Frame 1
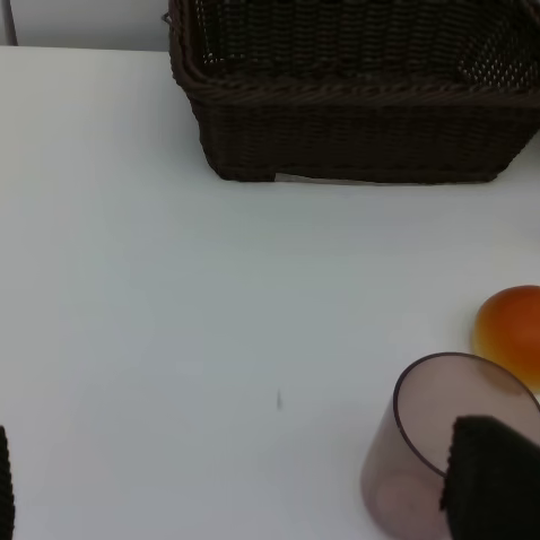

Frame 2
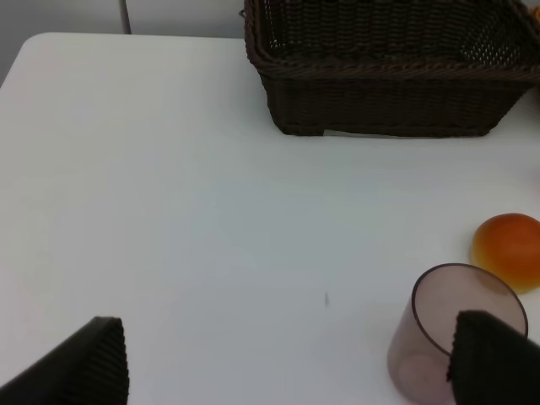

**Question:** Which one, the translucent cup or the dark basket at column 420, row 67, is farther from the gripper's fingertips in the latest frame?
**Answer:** The dark basket

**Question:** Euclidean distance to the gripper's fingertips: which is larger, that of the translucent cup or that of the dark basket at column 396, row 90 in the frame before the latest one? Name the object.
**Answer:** The dark basket

